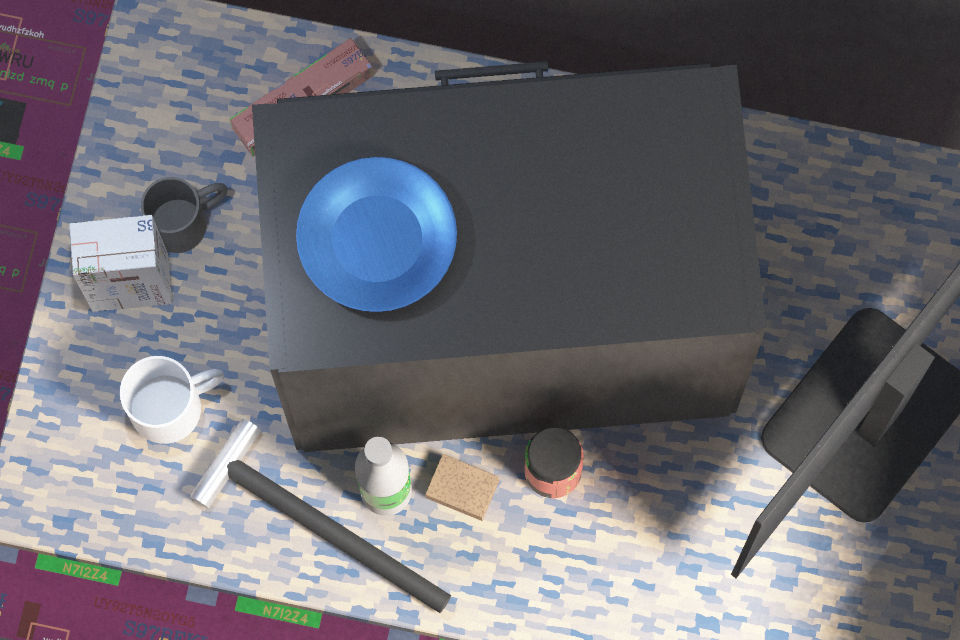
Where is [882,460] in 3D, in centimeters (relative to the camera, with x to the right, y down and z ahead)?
(47.1, 16.4, 344.8)

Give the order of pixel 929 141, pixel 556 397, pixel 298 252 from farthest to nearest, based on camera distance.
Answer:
pixel 929 141, pixel 556 397, pixel 298 252

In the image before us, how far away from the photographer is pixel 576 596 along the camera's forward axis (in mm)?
3421

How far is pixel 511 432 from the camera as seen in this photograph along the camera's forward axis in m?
3.457

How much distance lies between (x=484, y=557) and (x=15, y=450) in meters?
0.567

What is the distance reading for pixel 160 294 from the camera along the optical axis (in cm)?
346.5

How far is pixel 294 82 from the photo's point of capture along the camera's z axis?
11.614 ft

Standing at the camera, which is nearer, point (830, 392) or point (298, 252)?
point (298, 252)

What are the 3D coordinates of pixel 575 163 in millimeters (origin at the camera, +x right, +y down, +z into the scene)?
(101, -166, 3125)

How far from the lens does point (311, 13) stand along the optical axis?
4095 mm

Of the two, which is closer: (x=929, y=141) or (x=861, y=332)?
(x=861, y=332)

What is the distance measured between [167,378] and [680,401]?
610mm

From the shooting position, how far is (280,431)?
11.390 feet

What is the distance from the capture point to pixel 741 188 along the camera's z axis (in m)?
3.117

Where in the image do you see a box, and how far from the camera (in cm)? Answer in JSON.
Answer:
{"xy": [120, 263], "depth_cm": 334.9}

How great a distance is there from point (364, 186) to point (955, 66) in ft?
3.271

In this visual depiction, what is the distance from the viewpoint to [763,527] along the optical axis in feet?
9.995

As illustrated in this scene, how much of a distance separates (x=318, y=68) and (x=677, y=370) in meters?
0.634
